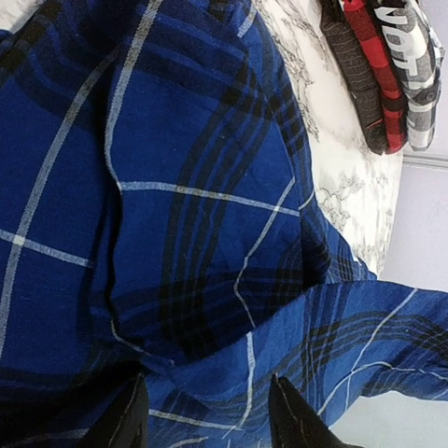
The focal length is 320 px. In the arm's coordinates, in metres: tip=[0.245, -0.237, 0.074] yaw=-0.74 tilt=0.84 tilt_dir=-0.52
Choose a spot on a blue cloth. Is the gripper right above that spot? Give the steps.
Blue cloth: pixel (111, 212)
Going straight down, the gripper lands at: (175, 372)
Offset right in the picture ≈ 0.004 m
Offset up in the picture ≈ 0.052 m
Picture right, in the arm's axes = (cos(yaw), sin(yaw)) = (cos(-0.74), sin(-0.74)) = (0.738, -0.674)
Picture up, in the arm's axes = (-sin(yaw), cos(yaw)) = (0.674, 0.738)
Move = offset right * picture right + offset up * picture up = 0.004 * (0.738, -0.674) + 0.052 * (0.674, 0.738) = (0.038, 0.036) m
New position = tip + move = (0.245, -0.237) + (0.038, 0.036) = (0.283, -0.201) m
Distance to move = sqrt(0.038^2 + 0.036^2) = 0.052 m
Lined up (within 0.02 m)? 0.052 >= 0.02, so no
